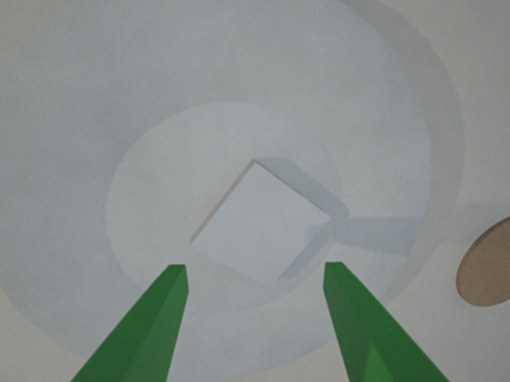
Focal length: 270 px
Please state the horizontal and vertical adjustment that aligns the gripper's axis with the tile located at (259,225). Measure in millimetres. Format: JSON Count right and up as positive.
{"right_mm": 3, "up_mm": 5}
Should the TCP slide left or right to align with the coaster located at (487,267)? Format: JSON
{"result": "right"}
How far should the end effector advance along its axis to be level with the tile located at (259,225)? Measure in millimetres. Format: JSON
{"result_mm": 40}
